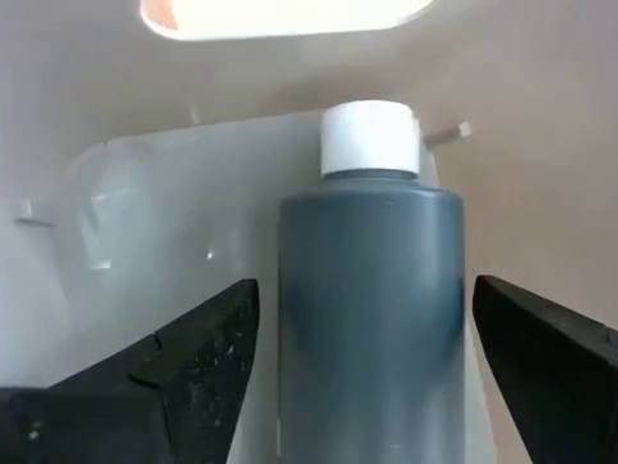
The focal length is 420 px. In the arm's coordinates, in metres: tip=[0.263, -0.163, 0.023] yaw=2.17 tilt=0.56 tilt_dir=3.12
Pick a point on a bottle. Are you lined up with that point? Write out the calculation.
Bottle: at (371, 253)
Where the gripper would land: (377, 299)
Error right in the image ≈ -0.013 m
Error up in the image ≈ 0.011 m
Image right, in the arm's axes = (cos(yaw), sin(yaw)) = (cos(2.17), sin(2.17)) = (-0.564, 0.826)
Image up, in the arm's axes = (-sin(yaw), cos(yaw)) = (-0.826, -0.564)
Move = error right · image right + error up · image up = -0.013 · (-0.564, 0.826) + 0.011 · (-0.826, -0.564) = (-0.002, -0.017) m
New position = tip + move = (0.263, -0.163) + (-0.002, -0.017) = (0.261, -0.180) m
Length of the move = √((-0.002)² + (-0.017)²) = 0.017 m
Lined up (within 0.02 m)? 0.017 < 0.02, so yes
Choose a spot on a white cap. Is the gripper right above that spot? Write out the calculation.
White cap: at (371, 137)
Where the gripper would land: (377, 299)
Error right in the image ≈ -0.010 m
Error up in the image ≈ 0.036 m
Image right, in the arm's axes = (cos(yaw), sin(yaw)) = (cos(2.17), sin(2.17)) = (-0.564, 0.826)
Image up, in the arm's axes = (-sin(yaw), cos(yaw)) = (-0.826, -0.564)
Move = error right · image right + error up · image up = -0.010 · (-0.564, 0.826) + 0.036 · (-0.826, -0.564) = (-0.024, -0.029) m
New position = tip + move = (0.263, -0.163) + (-0.024, -0.029) = (0.239, -0.192) m
Length of the move = √((-0.024)² + (-0.029)²) = 0.038 m
Lined up (within 0.02 m)? 0.038 ≥ 0.02, so no
